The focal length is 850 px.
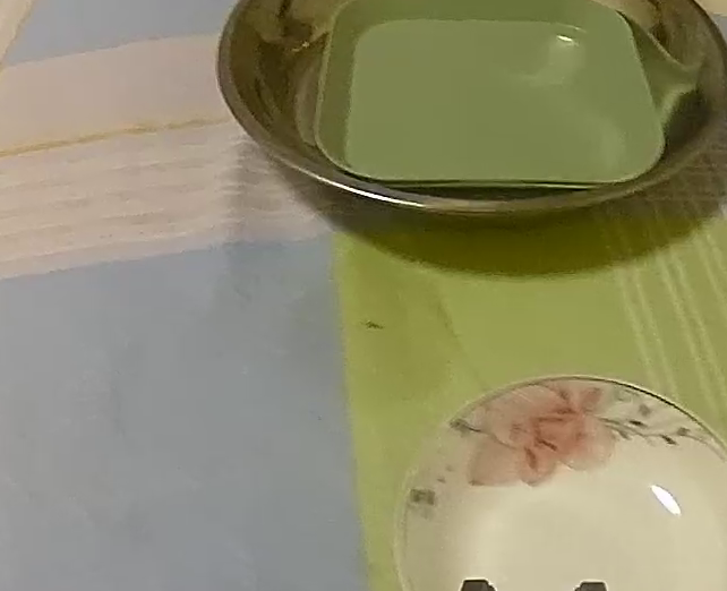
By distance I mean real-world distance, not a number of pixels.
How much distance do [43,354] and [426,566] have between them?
0.538ft

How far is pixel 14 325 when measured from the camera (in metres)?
0.31

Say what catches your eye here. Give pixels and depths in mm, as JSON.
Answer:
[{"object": "steel round plate", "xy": [256, 50], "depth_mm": 357}, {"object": "green square plate", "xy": [478, 102], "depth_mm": 362}, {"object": "checked tablecloth", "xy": [110, 414], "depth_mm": 281}, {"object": "small flowered saucer", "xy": [578, 521], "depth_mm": 241}]

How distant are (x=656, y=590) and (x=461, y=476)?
0.07 m

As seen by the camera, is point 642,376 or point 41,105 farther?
point 41,105

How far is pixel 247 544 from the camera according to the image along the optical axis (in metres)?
0.25

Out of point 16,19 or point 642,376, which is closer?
point 642,376

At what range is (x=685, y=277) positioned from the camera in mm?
301

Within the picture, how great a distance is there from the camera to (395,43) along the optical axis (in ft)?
1.29

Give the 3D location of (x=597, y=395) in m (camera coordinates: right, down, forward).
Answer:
(0.071, 0.030, 0.249)

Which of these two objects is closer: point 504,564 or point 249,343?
point 504,564

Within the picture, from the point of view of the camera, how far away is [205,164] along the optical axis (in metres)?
0.35

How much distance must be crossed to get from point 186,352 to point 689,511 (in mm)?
176

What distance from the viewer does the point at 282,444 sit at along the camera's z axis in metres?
0.27

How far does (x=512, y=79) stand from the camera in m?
0.37

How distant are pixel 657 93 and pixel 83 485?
0.28 m

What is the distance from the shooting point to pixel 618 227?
1.042 feet

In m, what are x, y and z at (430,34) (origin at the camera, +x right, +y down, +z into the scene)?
(0.028, -0.126, 0.396)
